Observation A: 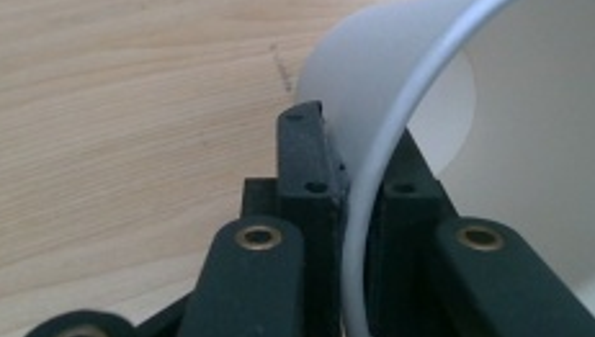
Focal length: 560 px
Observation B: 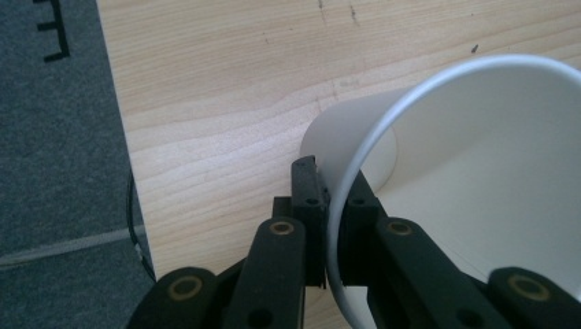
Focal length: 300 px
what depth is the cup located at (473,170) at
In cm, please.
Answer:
Estimated at 16.0 cm.
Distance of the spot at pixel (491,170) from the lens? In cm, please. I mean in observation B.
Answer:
Estimated at 14.8 cm.
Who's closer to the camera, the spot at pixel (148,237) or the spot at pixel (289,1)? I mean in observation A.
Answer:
It looks like the spot at pixel (148,237) is nearer.
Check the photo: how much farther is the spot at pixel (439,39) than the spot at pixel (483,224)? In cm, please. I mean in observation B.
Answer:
That's about 5.2 cm.
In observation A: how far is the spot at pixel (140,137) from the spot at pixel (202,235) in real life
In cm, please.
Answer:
5.4 cm or so.
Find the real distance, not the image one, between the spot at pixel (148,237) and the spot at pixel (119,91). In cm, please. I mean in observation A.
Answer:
Estimated: 7.4 cm.
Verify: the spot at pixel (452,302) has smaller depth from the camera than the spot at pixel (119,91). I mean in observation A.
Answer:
Yes.
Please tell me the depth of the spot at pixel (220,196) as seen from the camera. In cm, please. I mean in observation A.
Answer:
Roughly 22.2 cm.
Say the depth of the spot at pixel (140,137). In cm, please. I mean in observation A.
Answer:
Looks like 23.5 cm.
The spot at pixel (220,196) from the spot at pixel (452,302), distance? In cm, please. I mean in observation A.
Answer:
Around 16.0 cm, point to point.
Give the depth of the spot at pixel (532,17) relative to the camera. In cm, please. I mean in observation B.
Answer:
21.1 cm from the camera.
